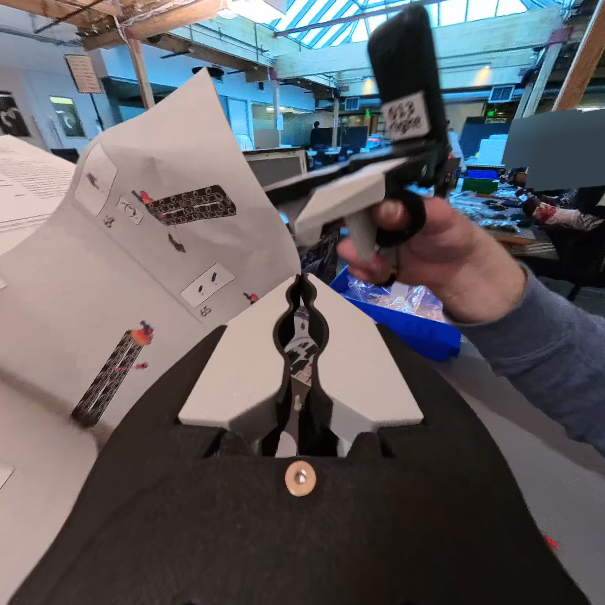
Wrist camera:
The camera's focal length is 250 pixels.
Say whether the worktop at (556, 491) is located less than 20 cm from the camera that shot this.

No.

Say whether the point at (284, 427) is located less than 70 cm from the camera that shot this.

Yes.

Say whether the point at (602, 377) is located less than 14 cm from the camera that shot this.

No.

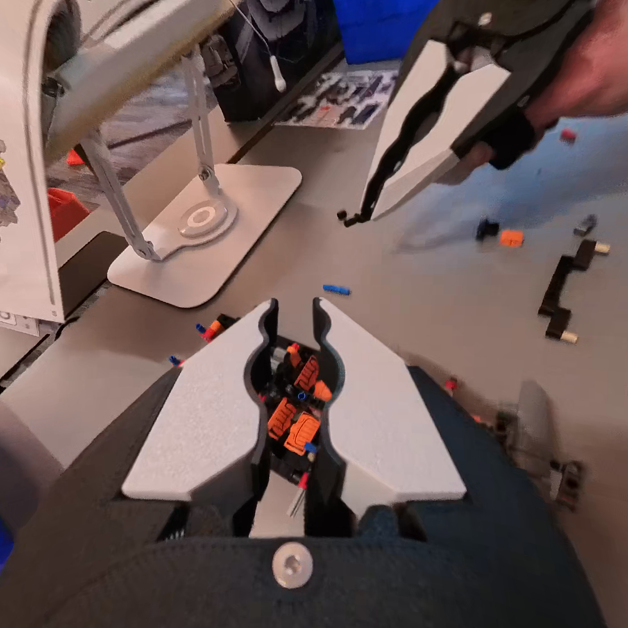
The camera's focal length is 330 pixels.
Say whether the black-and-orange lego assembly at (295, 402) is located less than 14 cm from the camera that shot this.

No.

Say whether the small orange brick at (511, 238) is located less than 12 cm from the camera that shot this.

No.

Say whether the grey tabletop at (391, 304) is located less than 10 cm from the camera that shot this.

No.

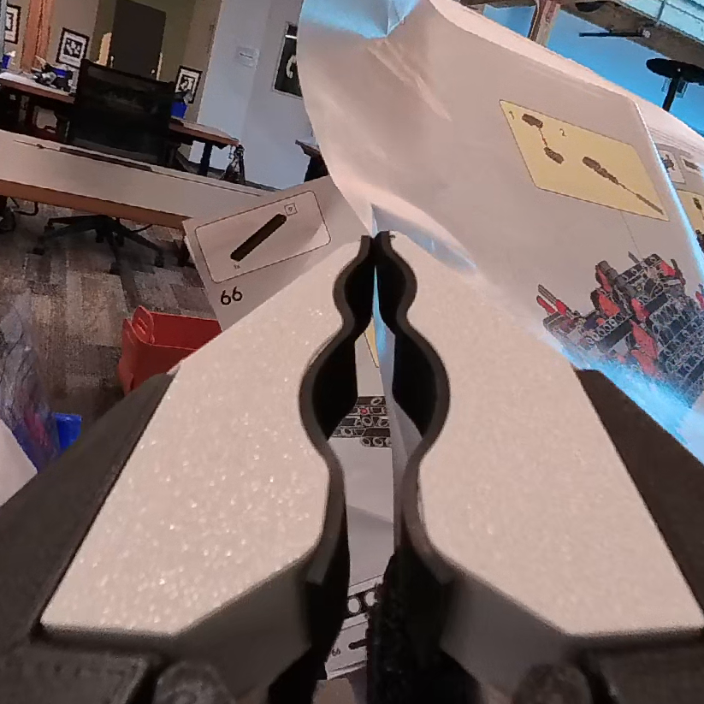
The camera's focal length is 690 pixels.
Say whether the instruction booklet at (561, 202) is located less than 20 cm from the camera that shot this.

No.

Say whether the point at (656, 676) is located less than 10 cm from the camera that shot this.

Yes.

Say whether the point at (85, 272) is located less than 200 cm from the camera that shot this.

No.

